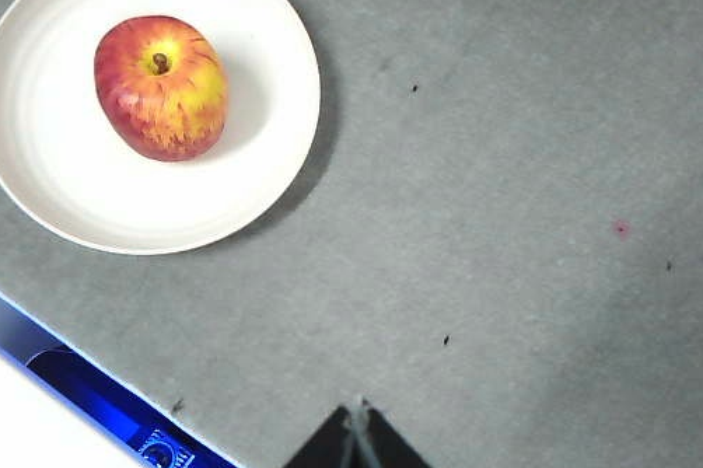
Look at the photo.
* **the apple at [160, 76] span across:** 6.7 cm
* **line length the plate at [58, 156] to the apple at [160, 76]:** 9.5 cm
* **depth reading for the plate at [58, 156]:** 37.8 cm
